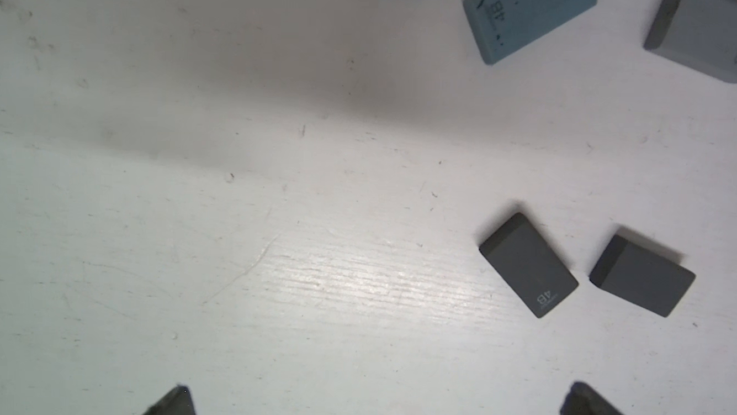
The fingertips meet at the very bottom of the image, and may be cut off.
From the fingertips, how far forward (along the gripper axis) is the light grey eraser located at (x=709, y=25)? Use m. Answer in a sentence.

To be level with the light grey eraser located at (x=709, y=25), the gripper must still advance 0.096 metres.

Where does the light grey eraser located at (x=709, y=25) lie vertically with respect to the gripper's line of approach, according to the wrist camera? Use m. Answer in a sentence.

To bring the jaws onto the light grey eraser located at (x=709, y=25) vertically in the wrist view, the gripper should travel 0.077 metres up.

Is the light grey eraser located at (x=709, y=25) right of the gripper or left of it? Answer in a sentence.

To grasp the light grey eraser located at (x=709, y=25), the jaws have to slide right.

